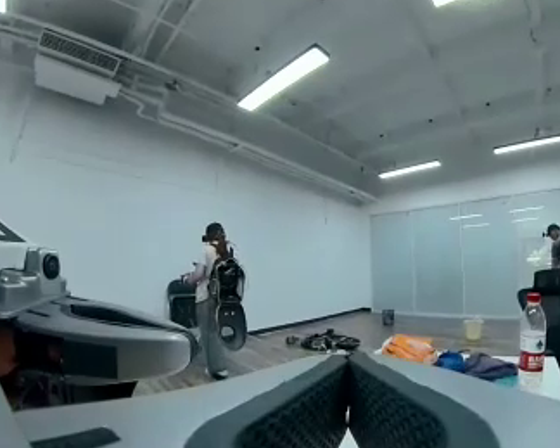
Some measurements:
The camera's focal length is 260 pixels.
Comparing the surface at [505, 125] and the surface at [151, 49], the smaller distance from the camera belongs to the surface at [151, 49].
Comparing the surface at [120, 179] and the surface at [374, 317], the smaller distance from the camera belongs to the surface at [120, 179].
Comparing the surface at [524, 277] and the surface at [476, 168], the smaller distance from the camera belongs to the surface at [524, 277].
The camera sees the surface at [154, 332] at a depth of 0.15 m.
